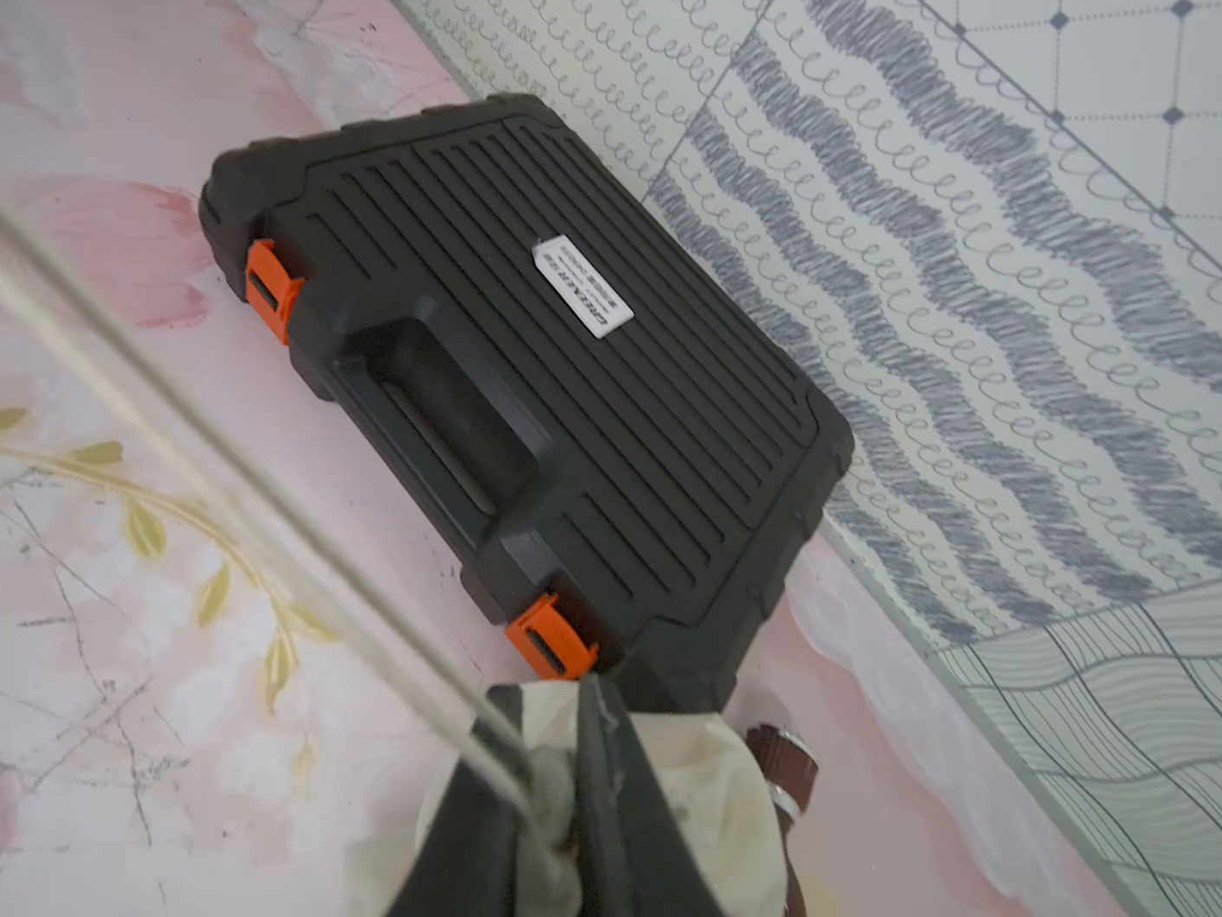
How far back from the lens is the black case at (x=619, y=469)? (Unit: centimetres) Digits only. 30.4
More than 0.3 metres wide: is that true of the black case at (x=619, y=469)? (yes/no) yes
